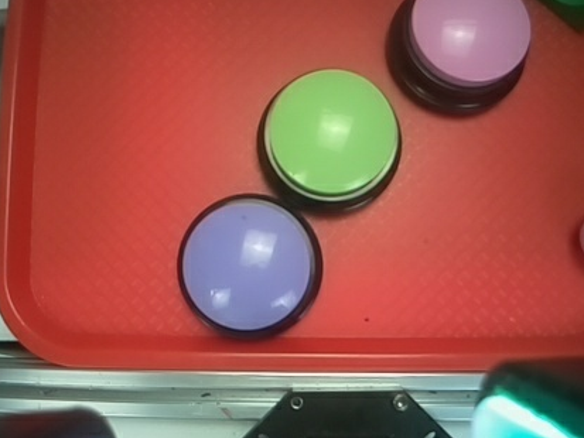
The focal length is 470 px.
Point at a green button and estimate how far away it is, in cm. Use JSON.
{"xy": [330, 140], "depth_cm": 25.9}
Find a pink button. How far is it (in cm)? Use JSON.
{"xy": [468, 28], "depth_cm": 26.1}
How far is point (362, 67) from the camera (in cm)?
29.4
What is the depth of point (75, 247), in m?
0.29
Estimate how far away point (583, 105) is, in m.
0.29
